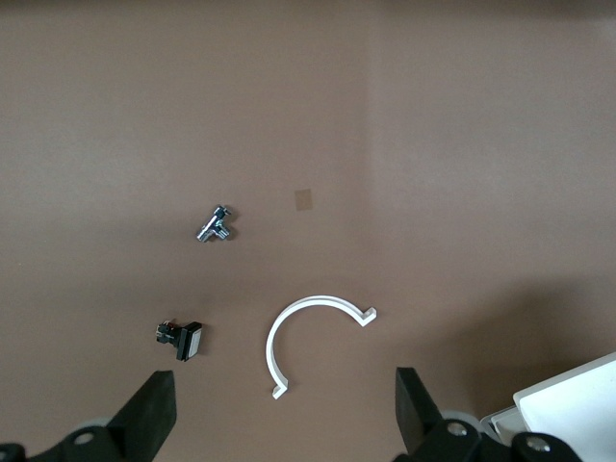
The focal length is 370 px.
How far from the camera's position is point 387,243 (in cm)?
54.2

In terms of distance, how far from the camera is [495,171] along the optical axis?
52.6cm

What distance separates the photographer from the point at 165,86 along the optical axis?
0.53 m

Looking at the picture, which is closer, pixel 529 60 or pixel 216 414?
pixel 529 60

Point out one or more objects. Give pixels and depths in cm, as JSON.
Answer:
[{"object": "curved strip", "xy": [272, 341], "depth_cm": 54.9}]

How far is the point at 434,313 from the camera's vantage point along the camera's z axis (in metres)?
0.55

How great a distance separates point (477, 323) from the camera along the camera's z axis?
552 millimetres

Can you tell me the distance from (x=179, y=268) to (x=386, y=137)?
0.36m

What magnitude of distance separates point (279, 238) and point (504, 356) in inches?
15.01

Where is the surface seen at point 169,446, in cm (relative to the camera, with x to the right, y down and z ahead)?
(-22.3, 33.4, 58.5)

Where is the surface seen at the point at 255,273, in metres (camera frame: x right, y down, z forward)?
(-0.082, 0.057, 0.551)

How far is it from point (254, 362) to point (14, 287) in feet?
1.26

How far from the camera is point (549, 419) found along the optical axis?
35.9cm

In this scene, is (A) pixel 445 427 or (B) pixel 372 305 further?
(B) pixel 372 305

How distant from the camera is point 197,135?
1.742 ft

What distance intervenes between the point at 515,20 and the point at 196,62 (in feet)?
1.45

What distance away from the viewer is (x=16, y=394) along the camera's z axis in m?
0.58

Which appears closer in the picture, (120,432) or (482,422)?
(120,432)
